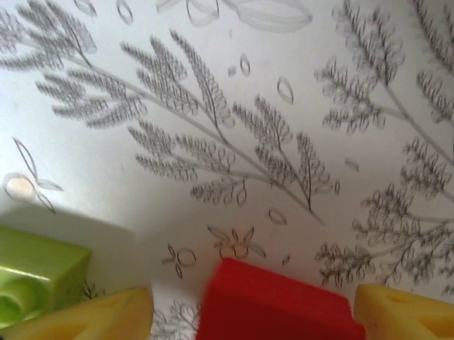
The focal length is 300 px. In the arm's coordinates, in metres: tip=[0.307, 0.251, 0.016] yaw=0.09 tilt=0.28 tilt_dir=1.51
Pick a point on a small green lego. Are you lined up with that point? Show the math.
Small green lego: at (43, 270)
Where the gripper would land: (253, 300)
Offset right in the image ≈ -0.056 m
Offset up in the image ≈ 0.016 m
Image right, in the arm's axes = (cos(yaw), sin(yaw)) = (cos(0.09), sin(0.09)) = (0.996, 0.090)
Image up, in the arm's axes = (-sin(yaw), cos(yaw)) = (-0.090, 0.996)
Move = offset right * image right + offset up * image up = -0.056 * (0.996, 0.090) + 0.016 * (-0.090, 0.996) = (-0.057, 0.011) m
Goal = tip + move = (0.307, 0.251) + (-0.057, 0.011) = (0.250, 0.262) m
Length of the move = sqrt((-0.057)^2 + 0.011^2) = 0.058 m
Lined up (within 0.02 m)? 0.058 >= 0.02, so no
